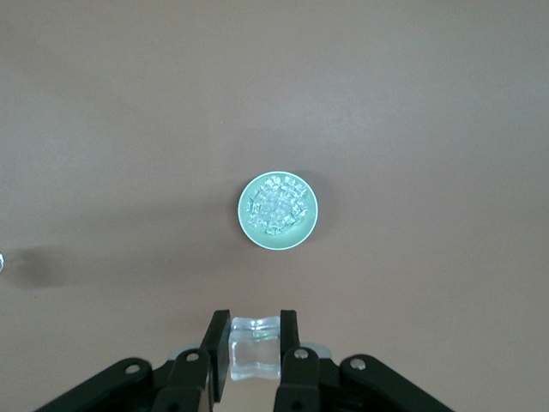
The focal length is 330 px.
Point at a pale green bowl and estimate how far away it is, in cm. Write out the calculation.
Location: (288, 239)
Edge pixels: (238, 210), (317, 210)
Size in pixels = 317 - 238 = 79 px
True size ≈ 13.7 cm
Depth = focal length * true size / size in pixels = 330 * 13.7 / 79 = 57.2 cm
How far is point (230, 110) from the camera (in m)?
0.586
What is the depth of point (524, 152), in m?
0.597
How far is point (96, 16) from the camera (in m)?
0.561
